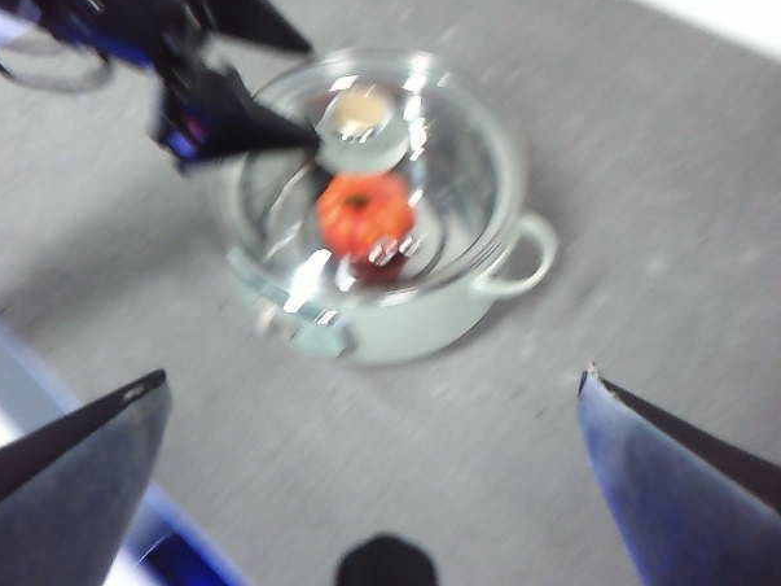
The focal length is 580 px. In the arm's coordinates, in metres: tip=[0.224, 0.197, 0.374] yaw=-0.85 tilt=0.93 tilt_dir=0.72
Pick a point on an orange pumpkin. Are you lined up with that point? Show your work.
Orange pumpkin: at (364, 210)
Spot straight below the gripper: (372, 561)
Offset right in the image ≈ -0.009 m
Offset up in the image ≈ 0.242 m
Image right, in the arm's axes = (cos(yaw), sin(yaw)) = (cos(-0.85), sin(-0.85)) = (0.660, -0.751)
Image up, in the arm's axes = (-sin(yaw), cos(yaw)) = (0.751, 0.660)
Move = offset right × image right + offset up × image up = -0.009 × (0.660, -0.751) + 0.242 × (0.751, 0.660) = (0.176, 0.166) m
Goal = tip + move = (0.224, 0.197) + (0.176, 0.166) = (0.400, 0.363) m
Length of the move = √(0.176² + 0.166²) = 0.242 m
Lined up (within 0.02 m)? 0.242 ≥ 0.02, so no
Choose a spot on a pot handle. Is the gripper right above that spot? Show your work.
Pot handle: at (531, 228)
Spot straight below the gripper: (372, 561)
Offset right in the image ≈ 0.117 m
Offset up in the image ≈ 0.213 m
Image right, in the arm's axes = (cos(yaw), sin(yaw)) = (cos(-0.85), sin(-0.85)) = (0.660, -0.751)
Image up, in the arm's axes = (-sin(yaw), cos(yaw)) = (0.751, 0.660)
Move = offset right × image right + offset up × image up = 0.117 × (0.660, -0.751) + 0.213 × (0.751, 0.660) = (0.237, 0.053) m
Goal = tip + move = (0.224, 0.197) + (0.237, 0.053) = (0.461, 0.250) m
Length of the move = √(0.237² + 0.053²) = 0.243 m
Lined up (within 0.02 m)? 0.243 ≥ 0.02, so no
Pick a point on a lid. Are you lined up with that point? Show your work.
Lid: at (382, 106)
Spot straight below the gripper: (372, 561)
Offset right in the image ≈ 0.004 m
Offset up in the image ≈ 0.265 m
Image right, in the arm's axes = (cos(yaw), sin(yaw)) = (cos(-0.85), sin(-0.85)) = (0.660, -0.751)
Image up, in the arm's axes = (-sin(yaw), cos(yaw)) = (0.751, 0.660)
Move = offset right × image right + offset up × image up = 0.004 × (0.660, -0.751) + 0.265 × (0.751, 0.660) = (0.202, 0.172) m
Goal = tip + move = (0.224, 0.197) + (0.202, 0.172) = (0.426, 0.369) m
Length of the move = √(0.202² + 0.172²) = 0.265 m
Lined up (within 0.02 m)? 0.265 ≥ 0.02, so no
